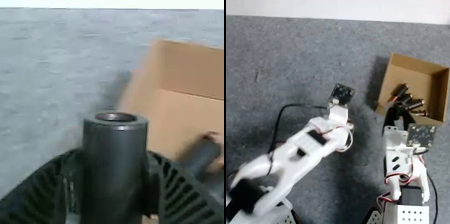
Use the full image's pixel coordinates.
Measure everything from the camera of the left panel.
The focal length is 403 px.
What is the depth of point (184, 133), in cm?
29.7
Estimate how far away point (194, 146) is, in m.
0.267
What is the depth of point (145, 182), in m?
0.121
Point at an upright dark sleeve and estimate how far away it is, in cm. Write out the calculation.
Location: (114, 181)
Edges: (82, 179), (145, 180)
Size in the image = √((145 − 82)² + (180 − 179)²) = 63 px
Actual size ≈ 1.9 cm
Distance from the camera = focal length × actual size / size in the image = 403 × 1.9 / 63 = 12.2 cm
